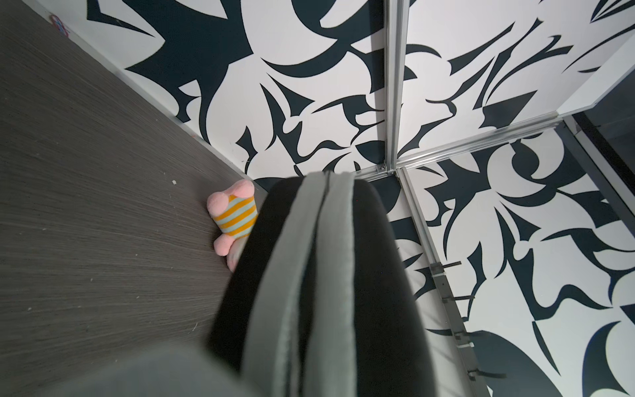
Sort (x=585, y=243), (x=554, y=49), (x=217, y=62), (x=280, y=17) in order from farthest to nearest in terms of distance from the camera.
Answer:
(x=585, y=243), (x=554, y=49), (x=217, y=62), (x=280, y=17)

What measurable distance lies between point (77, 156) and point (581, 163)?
3.711ft

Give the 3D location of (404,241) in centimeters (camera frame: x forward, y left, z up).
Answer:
(69.3, -25.3, -14.7)

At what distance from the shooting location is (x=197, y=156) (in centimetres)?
43.4

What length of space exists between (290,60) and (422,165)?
0.571 m

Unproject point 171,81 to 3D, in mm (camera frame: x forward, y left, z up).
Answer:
(378, 260, 174)

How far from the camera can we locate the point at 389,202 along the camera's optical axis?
750 millimetres

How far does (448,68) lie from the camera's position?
0.478 m

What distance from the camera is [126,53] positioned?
327 mm

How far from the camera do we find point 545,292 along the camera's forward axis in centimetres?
57.1

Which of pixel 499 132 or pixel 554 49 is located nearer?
pixel 554 49

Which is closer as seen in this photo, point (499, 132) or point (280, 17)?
point (280, 17)

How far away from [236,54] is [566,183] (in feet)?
3.046

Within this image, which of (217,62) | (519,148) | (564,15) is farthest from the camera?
(519,148)

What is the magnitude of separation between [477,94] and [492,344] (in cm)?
59.1

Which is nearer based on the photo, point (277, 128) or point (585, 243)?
point (277, 128)

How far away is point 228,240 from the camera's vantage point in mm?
416

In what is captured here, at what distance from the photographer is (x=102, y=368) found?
221 mm

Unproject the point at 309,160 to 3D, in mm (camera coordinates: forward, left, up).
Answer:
(675, 44, 86)

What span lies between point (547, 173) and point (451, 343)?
1.833ft

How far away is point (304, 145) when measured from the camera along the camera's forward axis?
609 mm

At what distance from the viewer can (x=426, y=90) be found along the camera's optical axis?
0.519m

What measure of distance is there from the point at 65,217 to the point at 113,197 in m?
0.052
